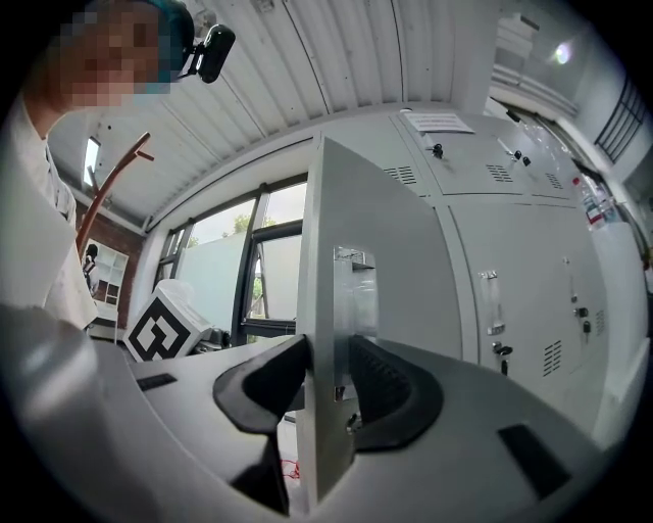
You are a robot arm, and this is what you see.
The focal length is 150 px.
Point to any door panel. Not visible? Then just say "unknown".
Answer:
(378, 256)
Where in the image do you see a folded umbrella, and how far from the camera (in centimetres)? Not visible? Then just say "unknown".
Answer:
unknown
